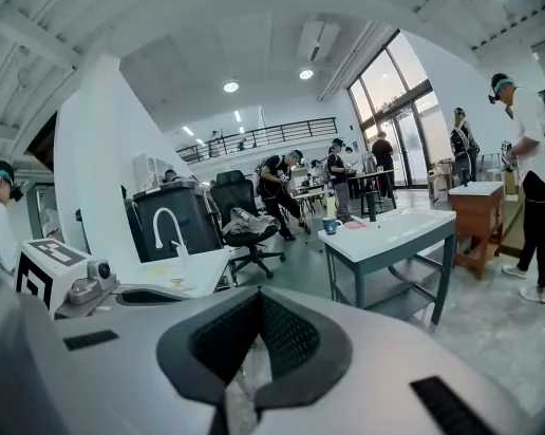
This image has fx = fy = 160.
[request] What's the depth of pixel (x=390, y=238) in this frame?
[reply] 0.62 m
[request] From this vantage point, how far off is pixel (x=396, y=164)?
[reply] 4.40 m
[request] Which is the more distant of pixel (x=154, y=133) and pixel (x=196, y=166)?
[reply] Pixel (x=196, y=166)
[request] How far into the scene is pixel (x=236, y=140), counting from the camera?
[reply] 5.86 m
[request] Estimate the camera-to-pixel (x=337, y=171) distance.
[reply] 2.61 m
